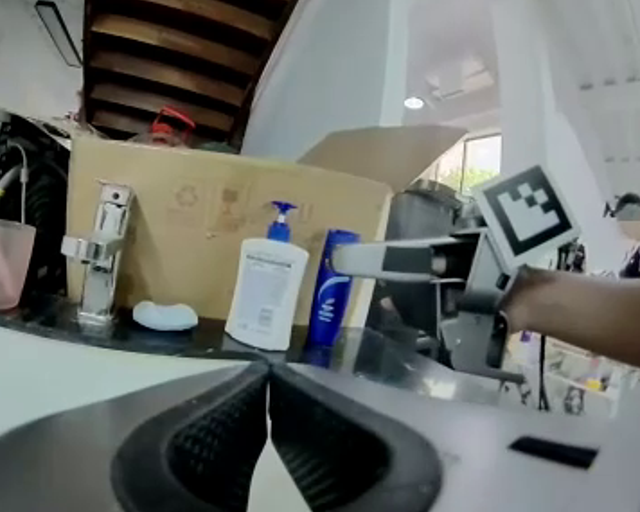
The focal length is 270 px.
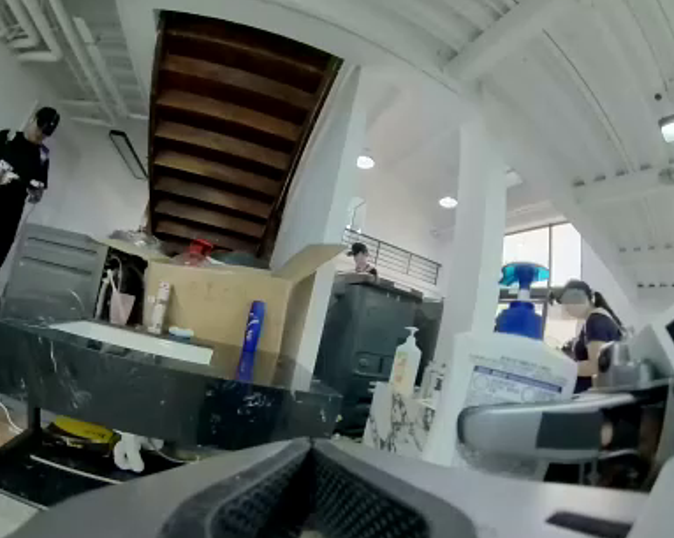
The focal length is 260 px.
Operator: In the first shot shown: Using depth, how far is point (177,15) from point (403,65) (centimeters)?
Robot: 147.2
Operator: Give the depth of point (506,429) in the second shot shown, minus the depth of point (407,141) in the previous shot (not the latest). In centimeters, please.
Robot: -52.8
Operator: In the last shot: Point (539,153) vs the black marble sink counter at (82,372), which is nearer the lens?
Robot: black marble sink counter at (82,372)
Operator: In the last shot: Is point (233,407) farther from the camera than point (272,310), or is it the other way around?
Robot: point (272,310)
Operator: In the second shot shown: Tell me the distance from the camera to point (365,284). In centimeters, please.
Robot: 150.8
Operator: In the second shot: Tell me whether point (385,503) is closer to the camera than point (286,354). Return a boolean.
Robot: True
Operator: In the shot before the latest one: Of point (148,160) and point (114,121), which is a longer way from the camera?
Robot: point (114,121)
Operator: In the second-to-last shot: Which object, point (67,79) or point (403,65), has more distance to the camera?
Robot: point (67,79)
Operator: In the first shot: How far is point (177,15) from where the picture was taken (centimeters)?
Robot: 115.7
